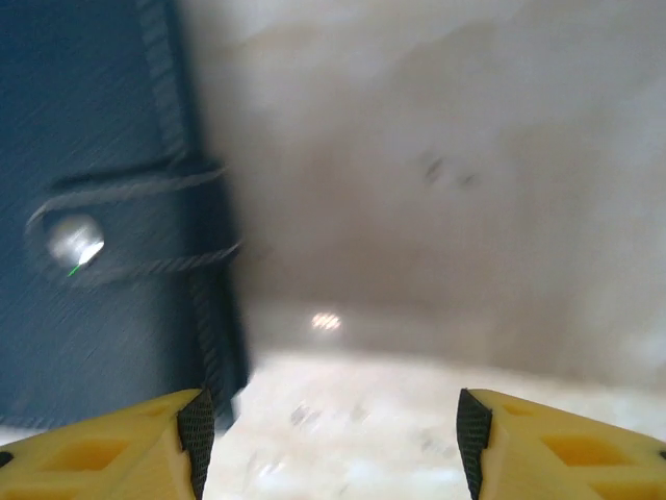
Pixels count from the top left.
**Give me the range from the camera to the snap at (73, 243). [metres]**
The depth is 0.084 m.

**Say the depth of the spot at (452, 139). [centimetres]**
Looks like 9.0 cm.

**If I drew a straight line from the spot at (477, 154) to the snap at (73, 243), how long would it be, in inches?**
I get 3.5 in.

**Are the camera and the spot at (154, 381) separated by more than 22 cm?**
Nope

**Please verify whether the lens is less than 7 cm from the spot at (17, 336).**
Nope

